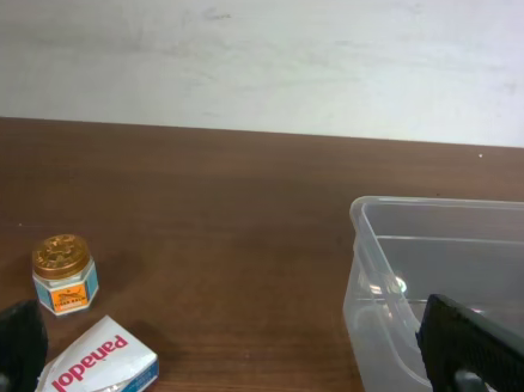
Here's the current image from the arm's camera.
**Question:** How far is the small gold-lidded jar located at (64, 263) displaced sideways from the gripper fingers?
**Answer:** 12.1 centimeters to the left

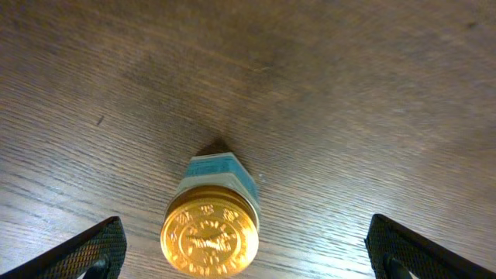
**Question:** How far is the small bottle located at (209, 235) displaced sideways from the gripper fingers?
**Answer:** 1.4 centimeters to the left

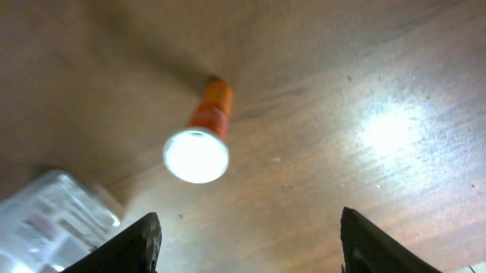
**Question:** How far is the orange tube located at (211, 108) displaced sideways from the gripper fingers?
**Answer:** 2.3 centimeters to the left

